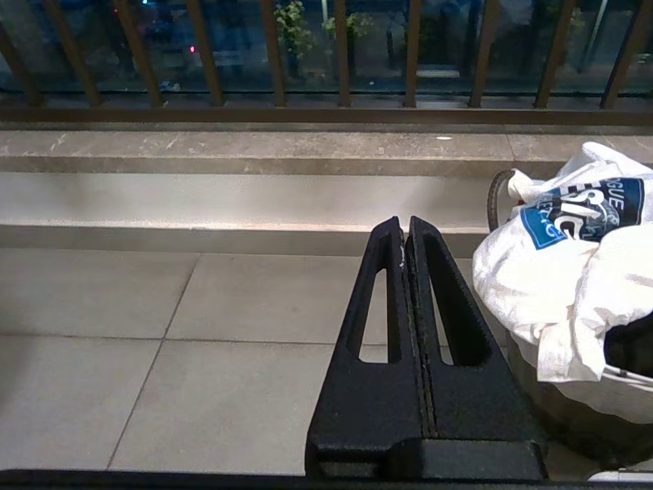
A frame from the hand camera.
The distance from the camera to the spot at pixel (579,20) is 75.2 centimeters.
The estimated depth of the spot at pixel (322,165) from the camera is 86.0 centimeters.
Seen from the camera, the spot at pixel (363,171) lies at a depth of 85.5 centimeters.
